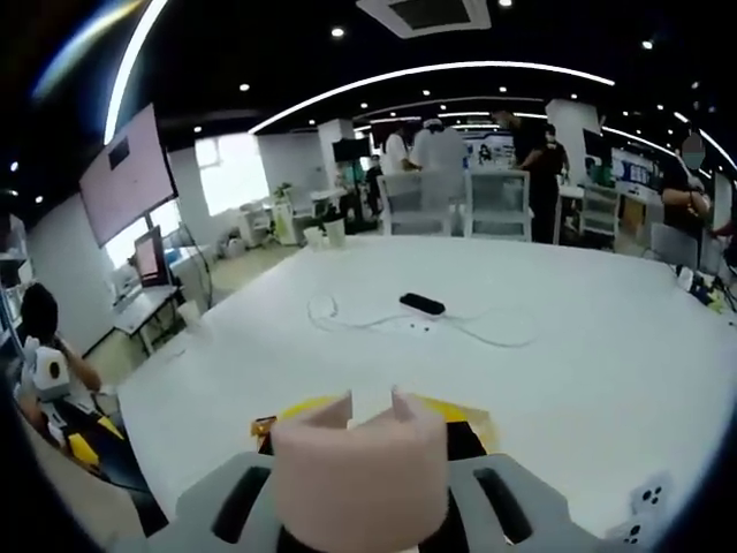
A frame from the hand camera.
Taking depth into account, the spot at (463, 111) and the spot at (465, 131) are 0.55 metres apart.
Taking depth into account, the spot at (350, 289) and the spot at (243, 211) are 4.46 metres apart.
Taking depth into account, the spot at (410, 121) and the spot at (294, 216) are 2.24 metres apart.
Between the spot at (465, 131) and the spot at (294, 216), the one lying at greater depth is the spot at (465, 131).
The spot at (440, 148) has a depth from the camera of 1.51 metres.
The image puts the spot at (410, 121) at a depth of 2.28 metres.
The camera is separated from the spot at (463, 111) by 4.44 metres.
